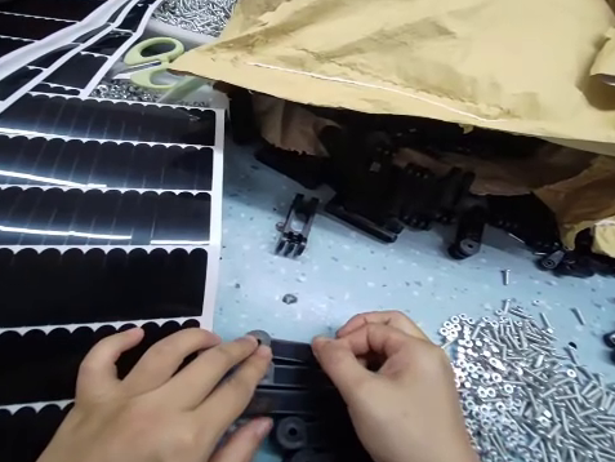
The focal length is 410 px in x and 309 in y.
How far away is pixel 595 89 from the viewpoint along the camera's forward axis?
30.6 cm

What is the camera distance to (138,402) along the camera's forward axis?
21.7cm

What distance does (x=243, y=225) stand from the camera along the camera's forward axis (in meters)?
0.353

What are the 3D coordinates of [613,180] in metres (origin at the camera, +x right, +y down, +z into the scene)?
(0.265, -0.060, 0.349)

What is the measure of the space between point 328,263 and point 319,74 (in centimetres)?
20.2

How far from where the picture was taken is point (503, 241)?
0.415 m

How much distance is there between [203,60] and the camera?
0.845ft

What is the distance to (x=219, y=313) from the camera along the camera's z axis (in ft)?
1.031

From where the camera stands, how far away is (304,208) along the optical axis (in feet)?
1.202

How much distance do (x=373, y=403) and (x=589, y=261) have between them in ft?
1.051

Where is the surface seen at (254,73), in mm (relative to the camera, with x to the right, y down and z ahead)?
(-37, -144, 259)

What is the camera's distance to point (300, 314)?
0.329m

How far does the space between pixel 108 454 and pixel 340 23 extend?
345 millimetres

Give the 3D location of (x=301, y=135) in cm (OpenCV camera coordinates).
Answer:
(-0.6, -12.9, 39.4)

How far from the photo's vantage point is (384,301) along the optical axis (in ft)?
1.159
